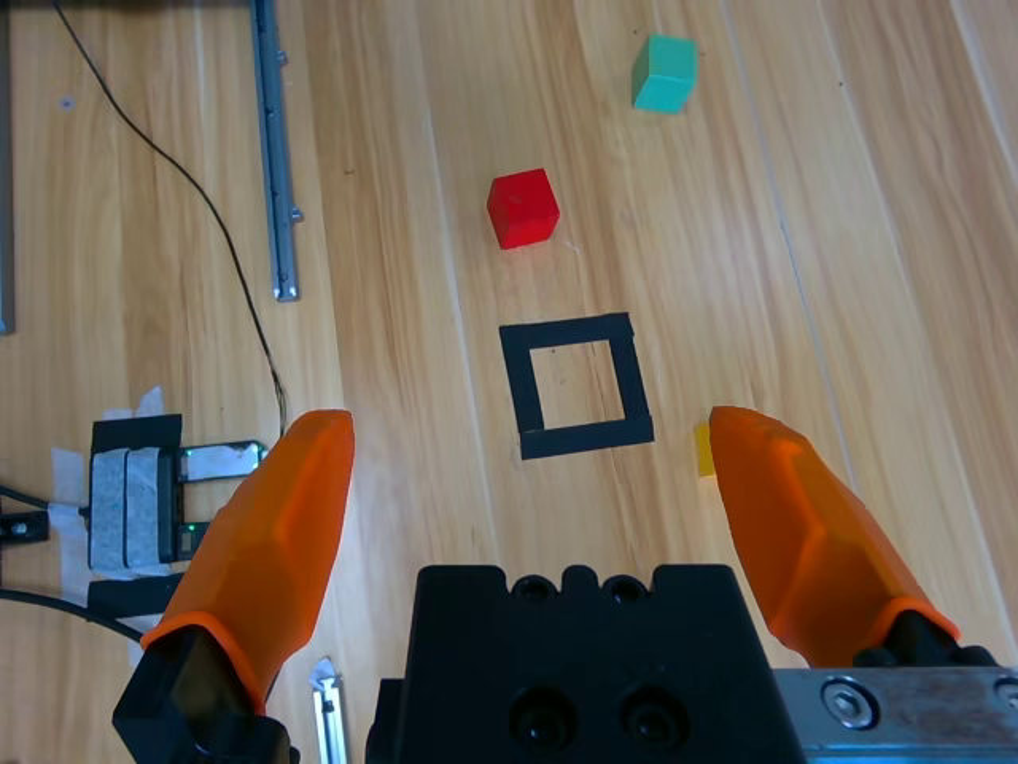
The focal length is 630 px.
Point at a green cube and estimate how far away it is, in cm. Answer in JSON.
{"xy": [665, 62], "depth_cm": 49.3}
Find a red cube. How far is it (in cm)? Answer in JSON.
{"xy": [520, 199], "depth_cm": 44.9}
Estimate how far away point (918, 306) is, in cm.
52.7
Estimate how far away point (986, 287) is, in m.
0.542
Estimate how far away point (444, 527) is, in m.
0.433
